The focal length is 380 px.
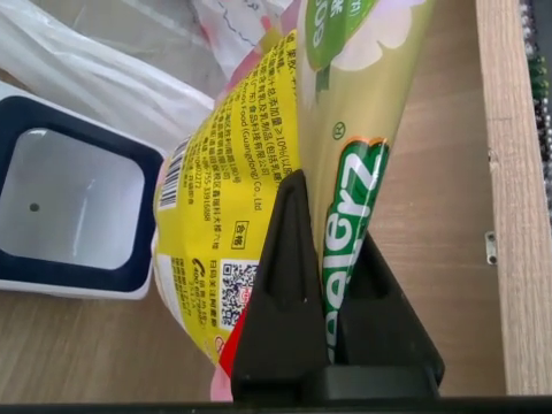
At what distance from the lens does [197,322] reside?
161 millimetres

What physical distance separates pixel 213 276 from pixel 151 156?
0.436 feet

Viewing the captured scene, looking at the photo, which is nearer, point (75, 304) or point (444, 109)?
point (75, 304)

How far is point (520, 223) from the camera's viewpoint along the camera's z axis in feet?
0.631

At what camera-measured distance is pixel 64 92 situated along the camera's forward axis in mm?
228

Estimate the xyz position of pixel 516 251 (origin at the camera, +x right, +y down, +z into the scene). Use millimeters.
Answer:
(120, 22, 188)

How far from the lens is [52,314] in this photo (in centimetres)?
23.2

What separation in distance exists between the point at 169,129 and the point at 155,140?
1.3cm

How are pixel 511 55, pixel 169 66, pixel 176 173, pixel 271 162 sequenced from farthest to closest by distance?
pixel 169 66 → pixel 511 55 → pixel 176 173 → pixel 271 162

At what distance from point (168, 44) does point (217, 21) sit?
0.055 m

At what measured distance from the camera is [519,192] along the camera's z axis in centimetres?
20.0

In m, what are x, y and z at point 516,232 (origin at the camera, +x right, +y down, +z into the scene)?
(0.123, 0.013, 0.191)

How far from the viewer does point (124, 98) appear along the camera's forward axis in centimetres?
23.8

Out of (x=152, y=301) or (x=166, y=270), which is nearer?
(x=166, y=270)

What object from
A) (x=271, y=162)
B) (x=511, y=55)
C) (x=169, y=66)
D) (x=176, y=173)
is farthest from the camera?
(x=169, y=66)

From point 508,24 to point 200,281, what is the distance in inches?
9.98

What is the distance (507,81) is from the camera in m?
0.232

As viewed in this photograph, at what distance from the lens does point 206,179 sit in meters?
0.163

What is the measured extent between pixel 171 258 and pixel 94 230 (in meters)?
0.088

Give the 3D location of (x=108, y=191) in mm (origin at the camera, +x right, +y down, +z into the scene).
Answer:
(-107, -10, 241)

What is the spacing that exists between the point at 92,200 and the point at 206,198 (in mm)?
112

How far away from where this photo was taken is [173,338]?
0.291m

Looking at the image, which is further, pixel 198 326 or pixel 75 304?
pixel 75 304
